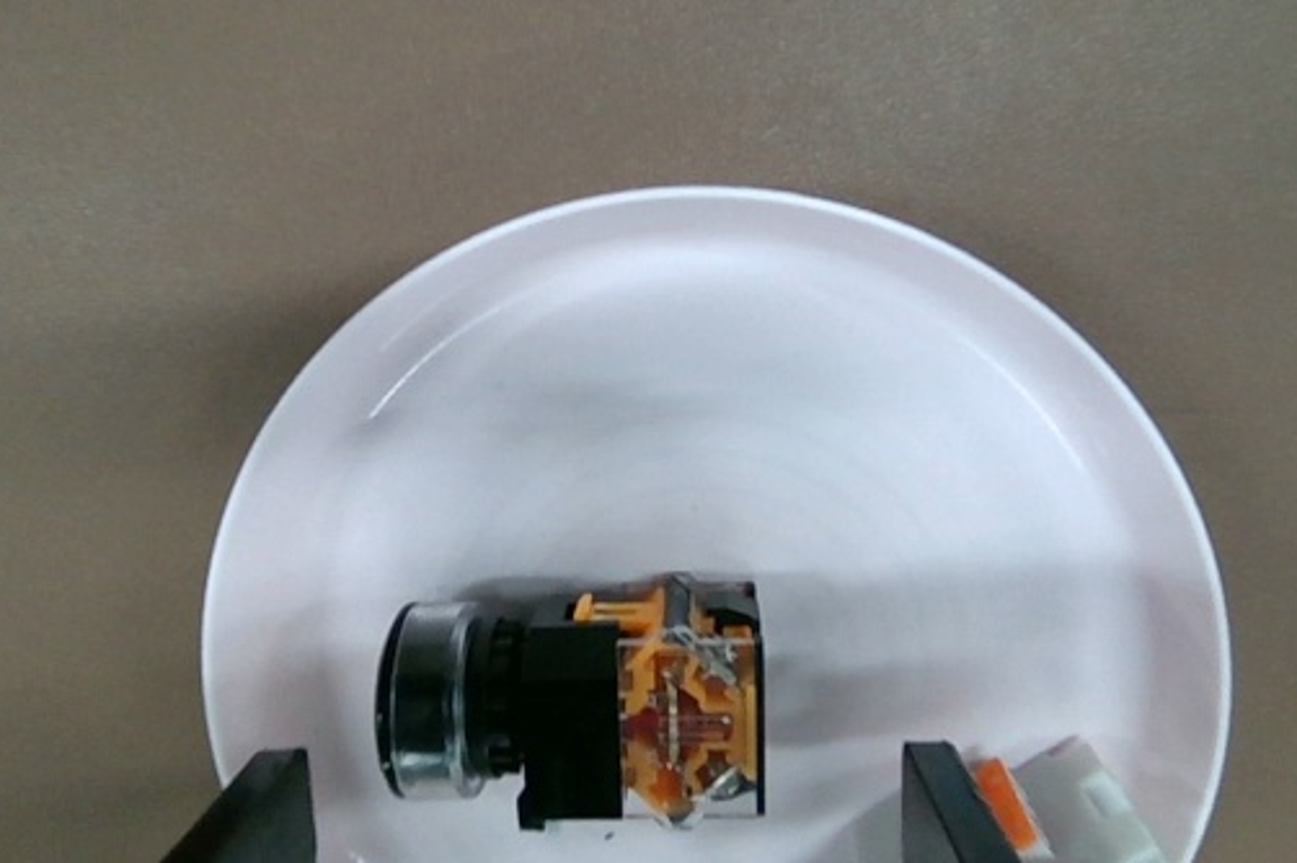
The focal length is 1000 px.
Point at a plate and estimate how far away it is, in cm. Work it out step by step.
Location: (773, 388)
Edges: (214, 737), (1165, 448)
Apparent span = sqrt((1165 - 214)^2 + (737 - 448)^2) = 994 px
Actual span ≈ 18.1 cm
Distance = focal length * actual span / apparent span = 1000 * 18.1 / 994 = 18.2 cm
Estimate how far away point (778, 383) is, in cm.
18.4
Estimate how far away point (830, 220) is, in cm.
16.8
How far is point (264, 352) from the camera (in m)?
0.193
